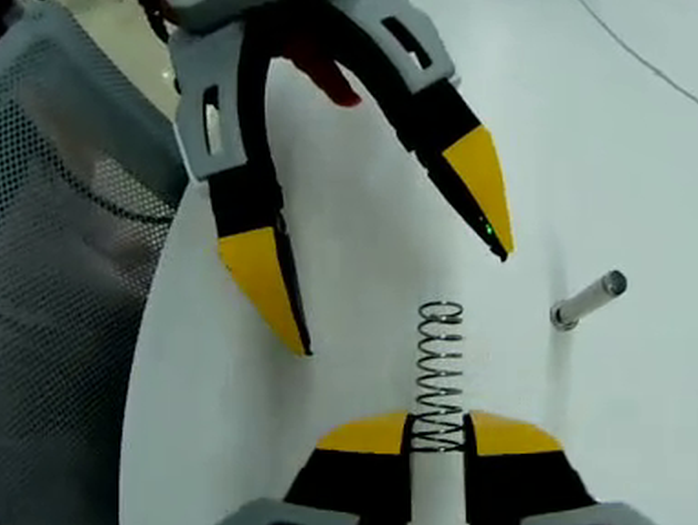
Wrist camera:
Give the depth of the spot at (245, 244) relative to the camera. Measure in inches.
5.0 inches

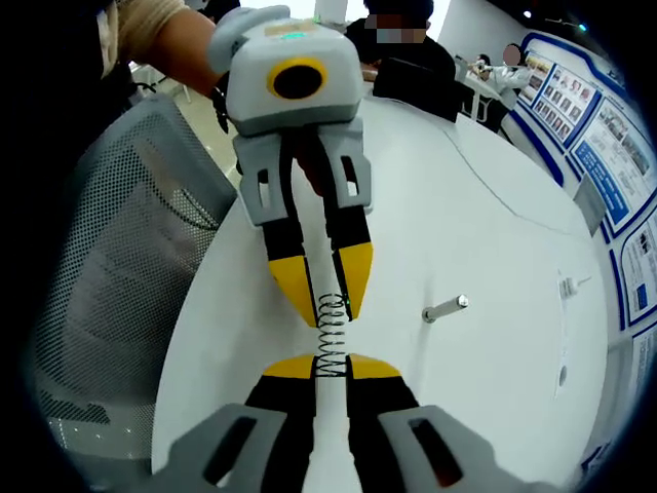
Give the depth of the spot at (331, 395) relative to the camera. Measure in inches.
6.2 inches

